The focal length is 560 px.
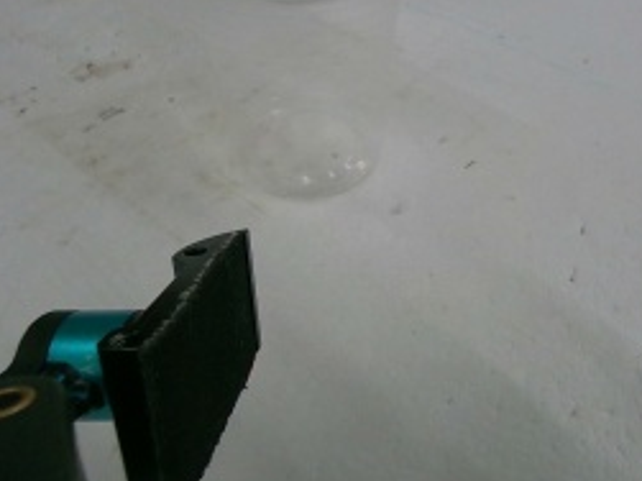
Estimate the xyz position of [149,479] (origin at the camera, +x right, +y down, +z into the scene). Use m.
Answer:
(-0.020, 0.029, 0.070)

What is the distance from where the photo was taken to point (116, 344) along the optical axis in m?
0.069

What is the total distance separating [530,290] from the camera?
14.5cm

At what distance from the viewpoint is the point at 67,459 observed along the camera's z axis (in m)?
0.054

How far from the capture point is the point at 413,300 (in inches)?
5.75

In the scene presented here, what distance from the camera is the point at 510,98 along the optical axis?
203mm

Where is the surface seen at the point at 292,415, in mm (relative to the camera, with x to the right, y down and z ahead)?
(-6, 40, 128)

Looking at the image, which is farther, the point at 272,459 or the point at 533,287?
the point at 533,287

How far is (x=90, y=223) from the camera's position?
17.1 centimetres

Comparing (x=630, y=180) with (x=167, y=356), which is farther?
(x=630, y=180)

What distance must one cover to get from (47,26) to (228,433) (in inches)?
8.03

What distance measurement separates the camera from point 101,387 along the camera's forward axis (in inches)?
2.89

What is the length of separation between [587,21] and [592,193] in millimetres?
117

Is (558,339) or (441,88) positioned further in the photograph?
(441,88)

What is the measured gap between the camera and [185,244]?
16.4cm

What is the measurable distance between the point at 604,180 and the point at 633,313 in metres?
0.053

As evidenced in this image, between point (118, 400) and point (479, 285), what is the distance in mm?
103
